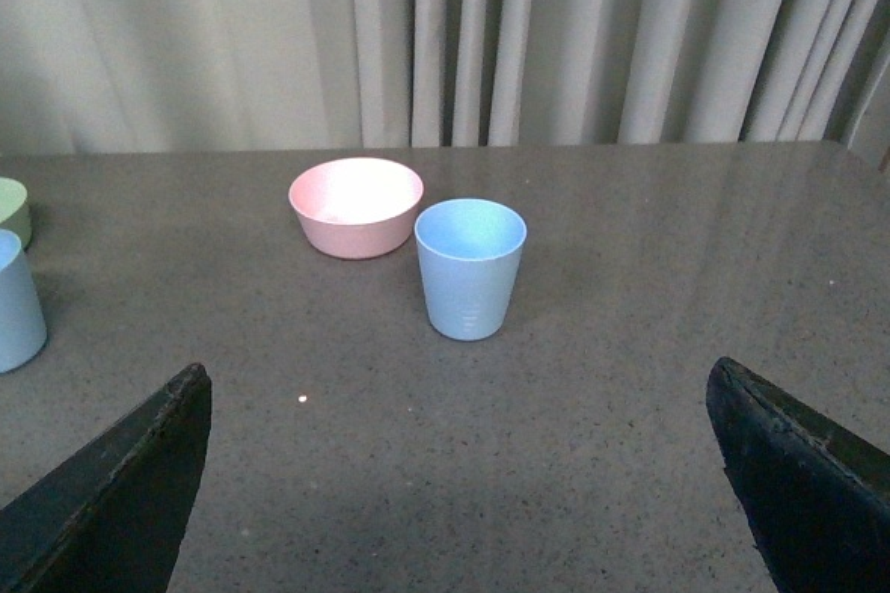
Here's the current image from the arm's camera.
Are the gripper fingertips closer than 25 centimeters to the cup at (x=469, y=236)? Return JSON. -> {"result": false}
